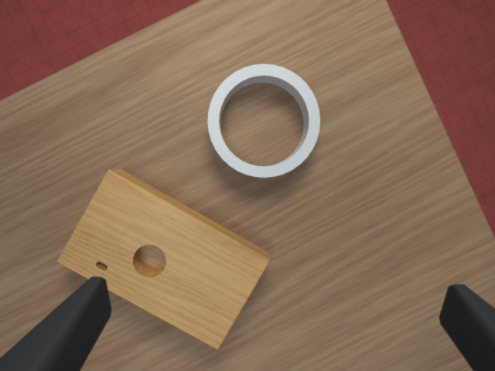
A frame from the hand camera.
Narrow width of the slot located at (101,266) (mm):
5 millimetres
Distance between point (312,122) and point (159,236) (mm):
160 millimetres
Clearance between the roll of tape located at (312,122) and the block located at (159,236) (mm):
52 millimetres
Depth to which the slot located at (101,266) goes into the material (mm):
8 millimetres
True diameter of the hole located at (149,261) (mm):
28 millimetres
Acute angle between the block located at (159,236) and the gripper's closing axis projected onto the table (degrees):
29 degrees
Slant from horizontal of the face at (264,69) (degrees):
0 degrees
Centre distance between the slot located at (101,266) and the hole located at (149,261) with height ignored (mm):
40 millimetres
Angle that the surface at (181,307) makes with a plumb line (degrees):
90 degrees
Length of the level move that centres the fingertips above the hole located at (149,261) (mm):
94 millimetres
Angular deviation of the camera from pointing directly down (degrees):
3 degrees
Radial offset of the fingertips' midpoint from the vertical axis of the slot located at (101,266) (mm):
132 millimetres
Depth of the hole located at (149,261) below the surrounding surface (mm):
17 millimetres
